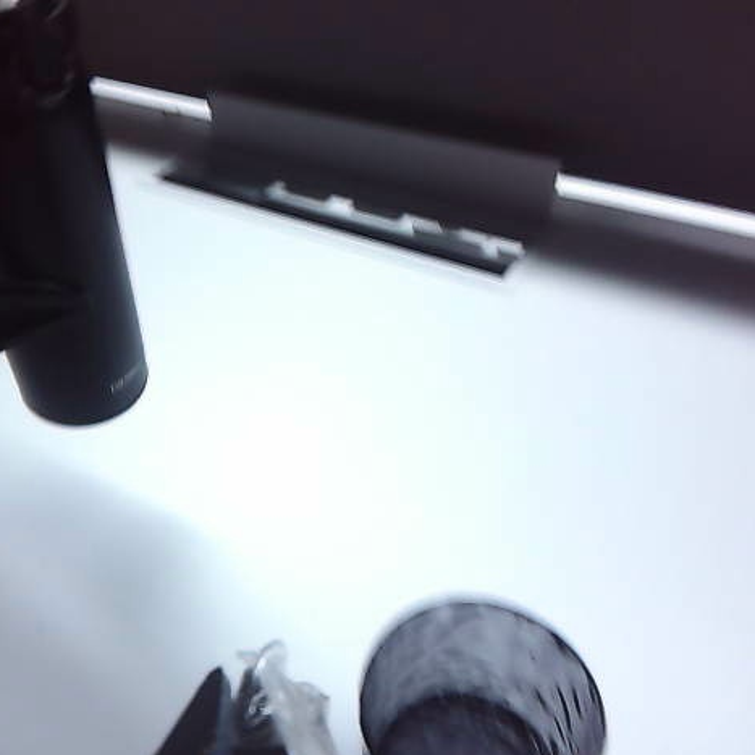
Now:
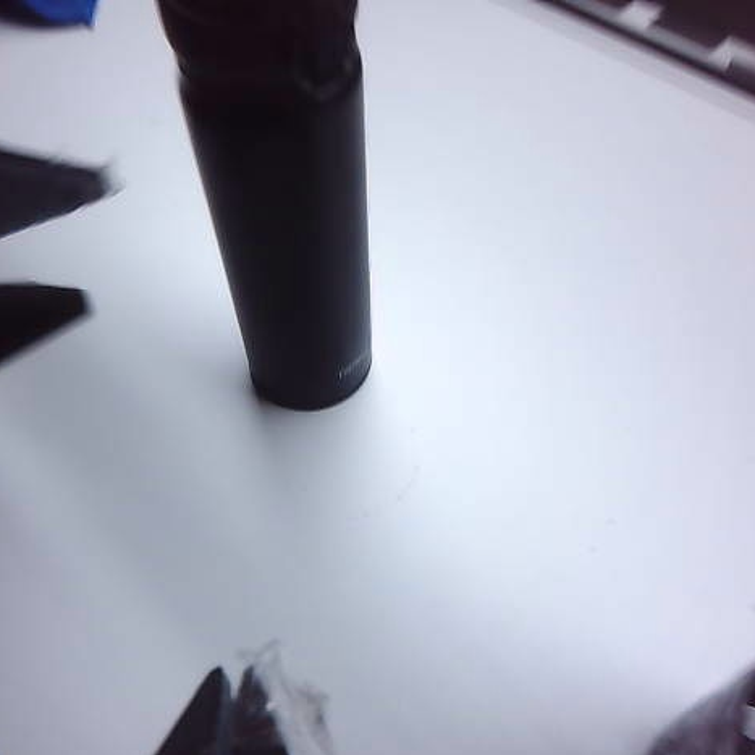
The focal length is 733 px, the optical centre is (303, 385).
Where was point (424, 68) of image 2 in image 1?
[172, 267]
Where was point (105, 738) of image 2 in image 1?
out of view
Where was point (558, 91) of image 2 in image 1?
[280, 270]
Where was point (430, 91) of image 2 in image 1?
[179, 283]
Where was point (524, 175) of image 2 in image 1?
[259, 336]
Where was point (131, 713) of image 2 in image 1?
out of view
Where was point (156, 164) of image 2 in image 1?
out of view
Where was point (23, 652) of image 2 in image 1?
out of view
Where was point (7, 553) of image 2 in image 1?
out of view
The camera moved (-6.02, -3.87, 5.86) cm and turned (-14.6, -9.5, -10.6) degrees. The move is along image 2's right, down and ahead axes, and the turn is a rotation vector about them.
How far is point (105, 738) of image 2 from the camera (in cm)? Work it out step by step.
In image 1: out of view, so can't triangulate
Estimated depth ≈ 29.4 cm
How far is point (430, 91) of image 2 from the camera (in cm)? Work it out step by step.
In image 1: (179, 283)
Lens distortion: small
Corrected for the turn = (179, 283) rotated by (14.6, 9.5, 10.6) degrees = (337, 73)
Shift in x = 337 - 430 = -93 px
Pixels from centre = 337 - 303 = 34 px
Depth = (focal length * move right - pixels from centre * move ahead) / shift = (733 * (-6.02) - 34 * 5.86) / (-93) = (-4412.66 - 199.24) / (-93) = -4611.9 / (-93) = 49.6 cm
